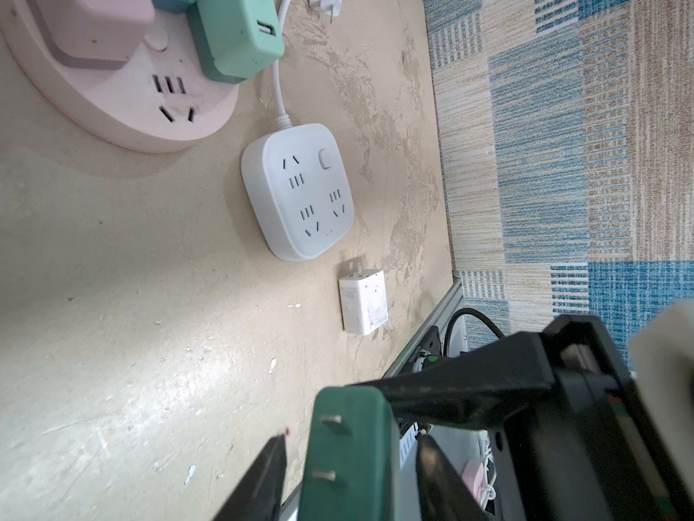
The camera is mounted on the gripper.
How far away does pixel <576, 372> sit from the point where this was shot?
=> around 105 mm
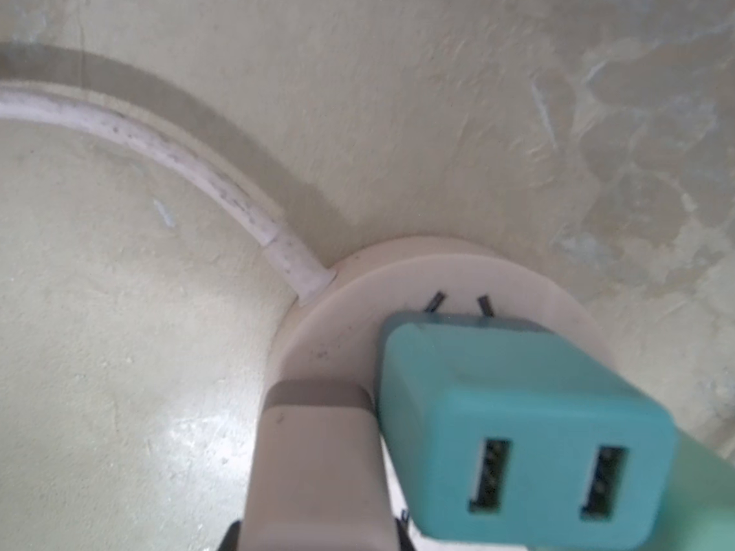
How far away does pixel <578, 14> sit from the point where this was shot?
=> around 131 mm
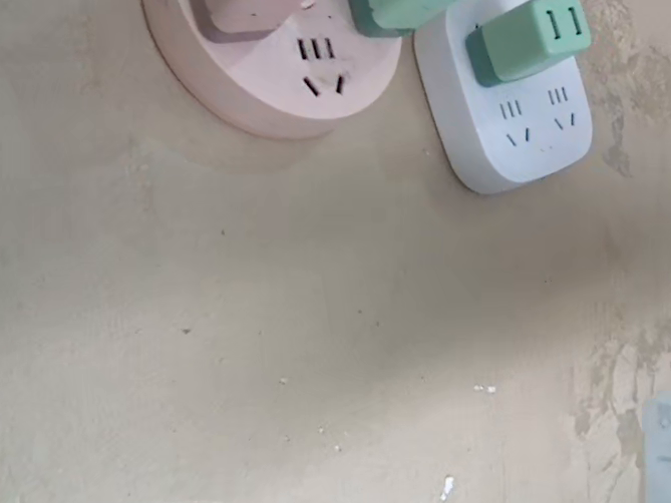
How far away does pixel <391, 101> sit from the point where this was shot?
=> around 336 mm
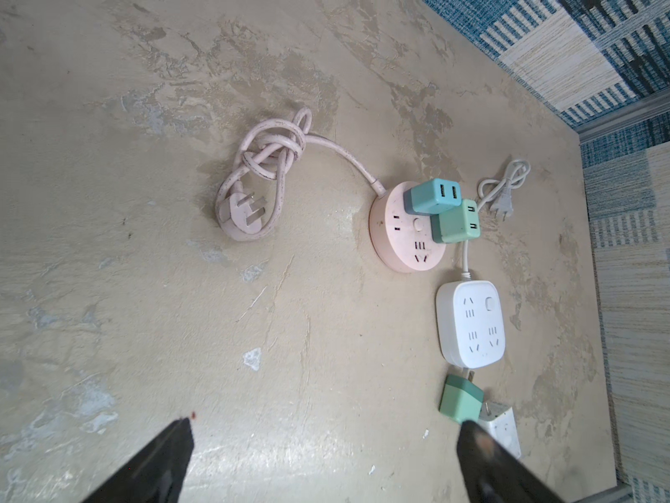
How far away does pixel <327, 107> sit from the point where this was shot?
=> around 326 mm
